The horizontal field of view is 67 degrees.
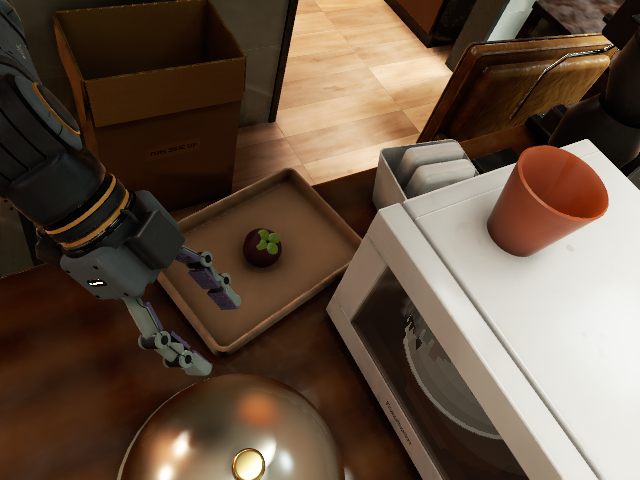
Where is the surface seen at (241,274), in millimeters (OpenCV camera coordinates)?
(-113, 50, 696)

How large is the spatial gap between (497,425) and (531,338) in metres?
0.08

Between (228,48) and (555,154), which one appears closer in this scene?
(555,154)

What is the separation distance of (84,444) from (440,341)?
1.344ft

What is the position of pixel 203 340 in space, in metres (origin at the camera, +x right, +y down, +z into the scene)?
(-0.152, 0.131, 0.630)

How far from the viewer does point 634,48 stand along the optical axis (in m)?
0.63

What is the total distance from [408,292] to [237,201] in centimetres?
36.5

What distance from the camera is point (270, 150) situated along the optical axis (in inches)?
74.21

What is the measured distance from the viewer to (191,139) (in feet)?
4.59

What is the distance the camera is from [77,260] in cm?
35.4

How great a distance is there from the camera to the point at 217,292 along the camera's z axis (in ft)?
1.56

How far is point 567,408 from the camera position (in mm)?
412

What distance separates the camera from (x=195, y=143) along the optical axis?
4.661 ft

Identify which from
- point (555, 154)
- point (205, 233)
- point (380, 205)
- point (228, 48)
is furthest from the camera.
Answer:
point (228, 48)

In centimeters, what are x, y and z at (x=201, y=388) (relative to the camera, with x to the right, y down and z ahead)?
(-13.0, 16.3, 52.9)

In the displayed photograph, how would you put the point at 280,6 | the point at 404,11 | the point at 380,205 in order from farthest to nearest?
the point at 404,11, the point at 280,6, the point at 380,205

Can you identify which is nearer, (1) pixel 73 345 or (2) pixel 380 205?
(1) pixel 73 345

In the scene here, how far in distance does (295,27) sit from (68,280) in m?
2.06

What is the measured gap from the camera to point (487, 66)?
42.52 inches

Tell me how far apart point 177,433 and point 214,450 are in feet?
0.15

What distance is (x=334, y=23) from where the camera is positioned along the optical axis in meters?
2.46

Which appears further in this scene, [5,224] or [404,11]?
[404,11]

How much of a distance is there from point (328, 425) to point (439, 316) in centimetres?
20.5
